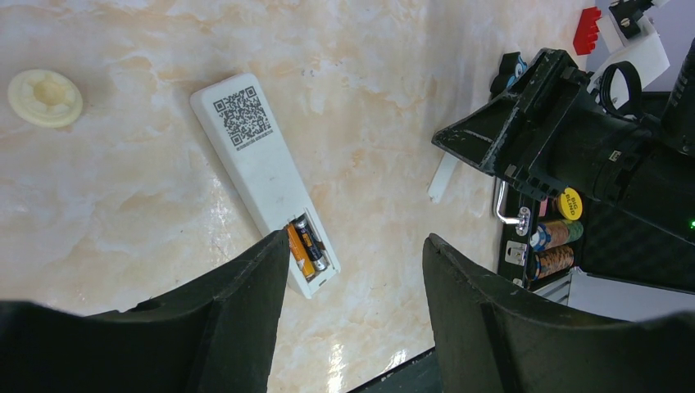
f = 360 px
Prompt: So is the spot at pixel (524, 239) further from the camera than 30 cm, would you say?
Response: yep

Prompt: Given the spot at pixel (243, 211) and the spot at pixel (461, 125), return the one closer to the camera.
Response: The spot at pixel (243, 211) sits closer.

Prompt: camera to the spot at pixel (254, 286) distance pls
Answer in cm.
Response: Its depth is about 9.9 cm.

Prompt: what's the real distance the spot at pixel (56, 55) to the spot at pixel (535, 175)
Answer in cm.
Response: approx 30.4 cm

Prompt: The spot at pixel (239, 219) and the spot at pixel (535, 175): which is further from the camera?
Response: the spot at pixel (535, 175)

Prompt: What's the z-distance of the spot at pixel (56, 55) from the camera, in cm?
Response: Looks like 15.5 cm.

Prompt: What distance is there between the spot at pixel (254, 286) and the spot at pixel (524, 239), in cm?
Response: Just about 42.3 cm.

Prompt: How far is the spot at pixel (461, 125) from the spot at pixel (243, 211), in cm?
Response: ~20.4 cm

